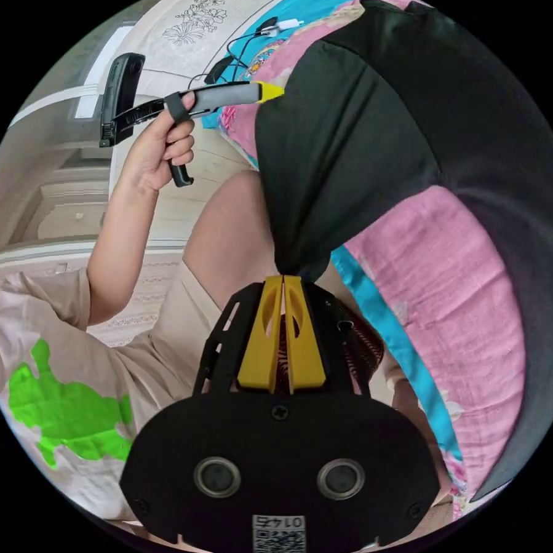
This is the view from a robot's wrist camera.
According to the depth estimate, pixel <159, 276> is one hundred nine centimetres from the camera.
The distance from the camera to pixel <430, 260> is nine centimetres.
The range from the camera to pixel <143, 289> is ninety-nine centimetres.
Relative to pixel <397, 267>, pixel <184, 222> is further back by one hundred three centimetres.
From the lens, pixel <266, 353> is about seven centimetres away.
